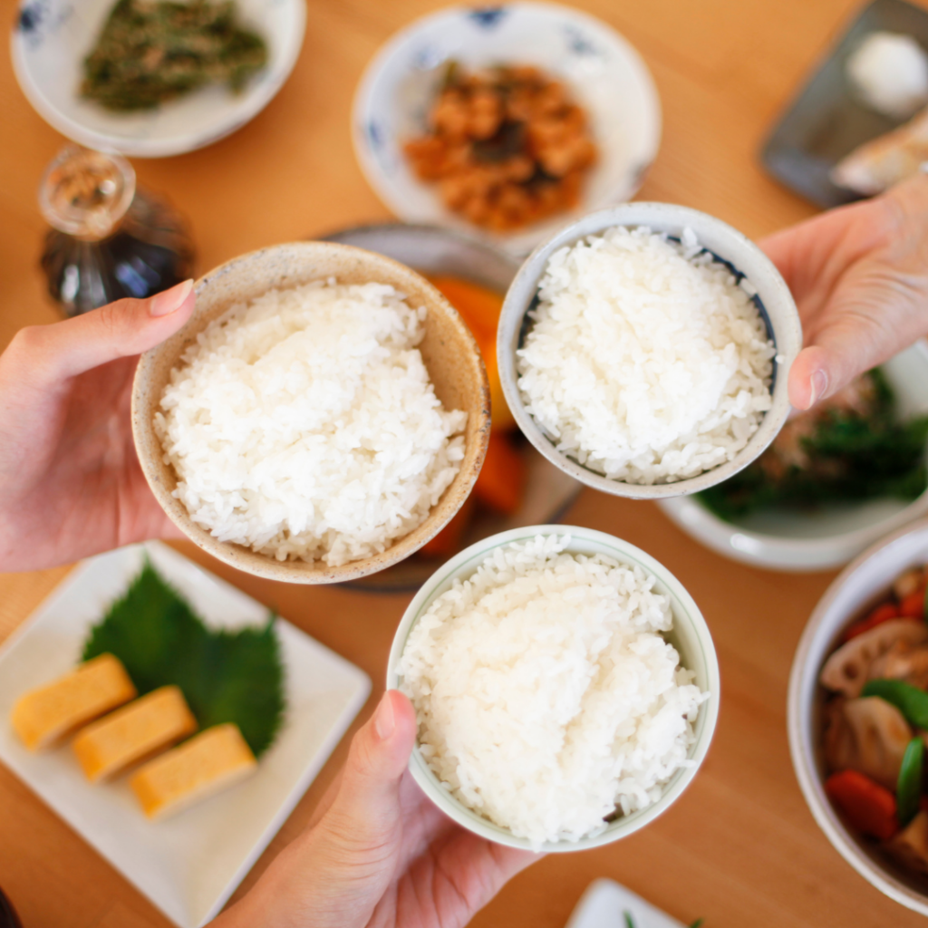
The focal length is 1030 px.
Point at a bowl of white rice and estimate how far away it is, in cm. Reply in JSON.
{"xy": [313, 412], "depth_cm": 34.9}
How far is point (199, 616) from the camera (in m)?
0.465
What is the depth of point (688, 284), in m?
0.351
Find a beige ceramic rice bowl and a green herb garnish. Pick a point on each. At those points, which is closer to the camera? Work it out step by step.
Beige ceramic rice bowl: pixel (285, 275), depth ≈ 37.4 cm
Green herb garnish: pixel (196, 658), depth ≈ 46.3 cm
Depths: 37.4 < 46.3
Closer to the camera: beige ceramic rice bowl
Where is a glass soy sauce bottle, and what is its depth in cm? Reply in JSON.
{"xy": [108, 233], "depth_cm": 45.0}
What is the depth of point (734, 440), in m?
0.350
